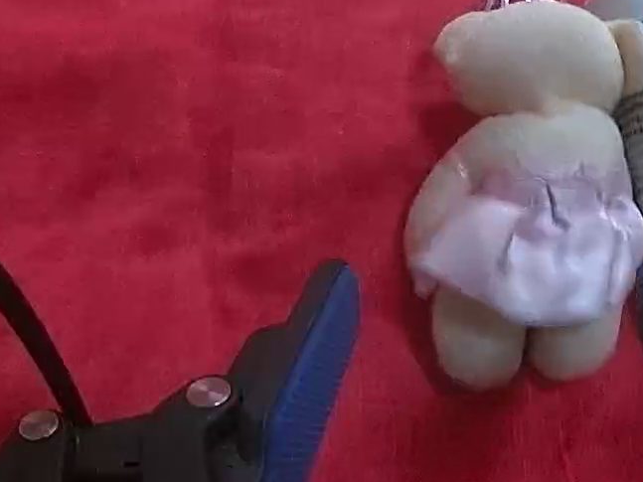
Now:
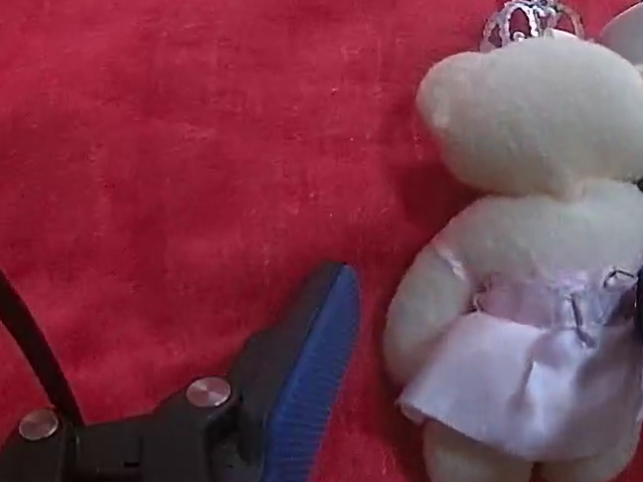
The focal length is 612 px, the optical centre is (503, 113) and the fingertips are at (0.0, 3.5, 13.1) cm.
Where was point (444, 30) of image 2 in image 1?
[457, 1]
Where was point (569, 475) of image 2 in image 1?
[557, 354]
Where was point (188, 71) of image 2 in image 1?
[258, 26]
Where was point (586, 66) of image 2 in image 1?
[564, 19]
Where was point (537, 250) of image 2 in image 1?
[522, 151]
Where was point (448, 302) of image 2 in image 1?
[454, 195]
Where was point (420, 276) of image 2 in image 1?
[434, 182]
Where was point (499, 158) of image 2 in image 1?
[495, 85]
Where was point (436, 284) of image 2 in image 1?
[446, 185]
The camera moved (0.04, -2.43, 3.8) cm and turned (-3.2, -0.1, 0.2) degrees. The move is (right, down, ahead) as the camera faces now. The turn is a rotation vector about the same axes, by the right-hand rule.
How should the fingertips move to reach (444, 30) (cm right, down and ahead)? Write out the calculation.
In image 1: (457, 1)
Lens distortion: small
With the camera's turn undone = (457, 1) rotated by (3.2, 0.1, -0.2) degrees = (457, -35)
Shift in y = -35 - 30 = -65 px
Pixels from centre = -35 - 113 = -148 px
Depth = (focal length * move down - pixels from centre * move ahead) / shift = (612 * (-2.43) - (-148) * 3.8) / (-65) = (-1487.16 - (-562.4)) / (-65) = -924.76 / (-65) = 14.2 cm
Right of the camera = (x - centre x) * depth / focal length = (444 - 503) * 14.2 / 612 = -1.4 cm
Down from the camera = (y - centre y) * depth / focal length = (30 - 113) * 14.2 / 612 = -1.9 cm
Offset = (right, down, depth) - fingertips = (-1.4, -1.9, 14.2) - (0.0, 3.5, 13.1) = (-1.4, -5.4, 1.1) cm
Between the fingers? no
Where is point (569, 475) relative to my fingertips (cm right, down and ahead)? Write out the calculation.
In image 1: (557, 354)
Lens distortion: too large to triangulate
Estimated depth ≈ 11.1 cm
Right of the camera ≈ 1.4 cm
Down from the camera ≈ 7.5 cm
Offset = (right, down, depth) - fingertips = (1.4, 7.5, 11.1) - (0.0, 3.5, 13.1) = (1.4, 4.0, -2.0) cm
Between the fingers? no
